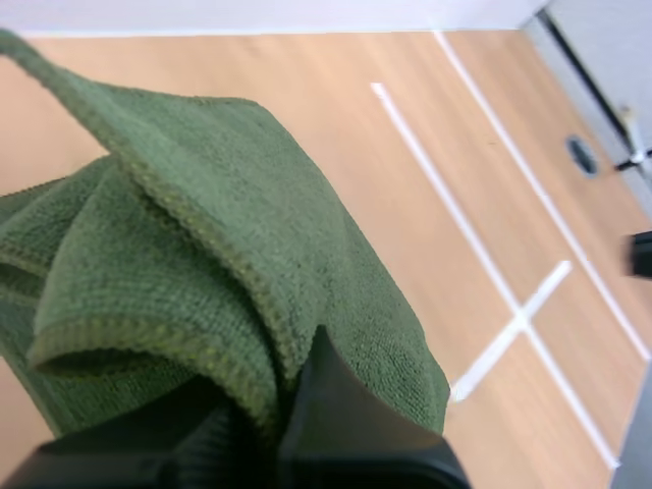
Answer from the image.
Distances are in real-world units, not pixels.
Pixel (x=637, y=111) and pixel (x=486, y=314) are 51.7 centimeters apart.
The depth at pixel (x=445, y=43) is 46.3 centimeters.
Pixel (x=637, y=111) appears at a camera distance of 60.3 centimeters.
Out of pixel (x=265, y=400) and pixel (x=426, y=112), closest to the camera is pixel (x=265, y=400).
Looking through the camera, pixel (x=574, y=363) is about 35.8 centimeters away.
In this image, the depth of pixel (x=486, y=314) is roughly 31.7 centimeters.
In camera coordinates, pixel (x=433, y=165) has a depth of 35.5 centimeters.
